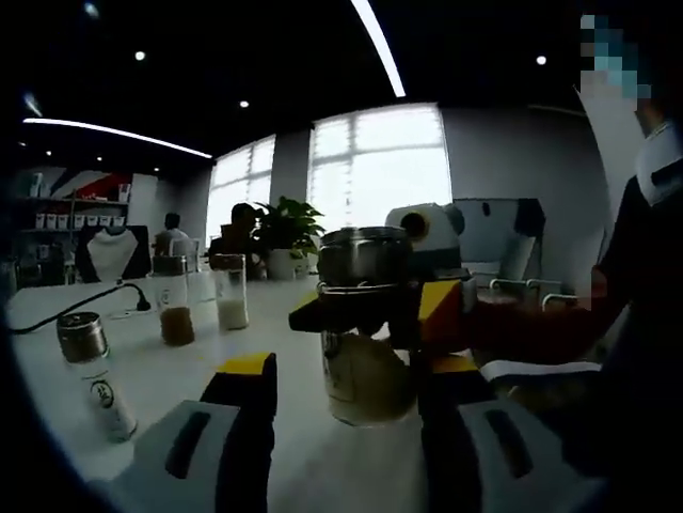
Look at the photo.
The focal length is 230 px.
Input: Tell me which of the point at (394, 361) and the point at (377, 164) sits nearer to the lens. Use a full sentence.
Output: Of the point at (394, 361) and the point at (377, 164), the lower depth value goes to the point at (394, 361).
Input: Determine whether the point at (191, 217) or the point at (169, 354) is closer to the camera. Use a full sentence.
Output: Of the point at (191, 217) and the point at (169, 354), the shallower in depth is the point at (169, 354).
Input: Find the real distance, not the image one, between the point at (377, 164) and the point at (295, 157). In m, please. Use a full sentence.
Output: Measured in 3D, the distance from the point at (377, 164) to the point at (295, 157) is 1.15 m.
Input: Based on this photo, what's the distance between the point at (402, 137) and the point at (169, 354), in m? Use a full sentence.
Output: The distance of the point at (402, 137) from the point at (169, 354) is about 2.72 m.
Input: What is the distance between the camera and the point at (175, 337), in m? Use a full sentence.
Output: The camera sees the point at (175, 337) at a depth of 0.22 m.
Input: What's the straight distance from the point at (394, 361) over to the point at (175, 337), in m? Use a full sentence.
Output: The actual distance between the point at (394, 361) and the point at (175, 337) is close to 0.30 m.
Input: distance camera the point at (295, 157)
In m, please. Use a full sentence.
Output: The point at (295, 157) lies at roughly 2.79 m from the camera.
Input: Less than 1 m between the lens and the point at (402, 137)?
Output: No
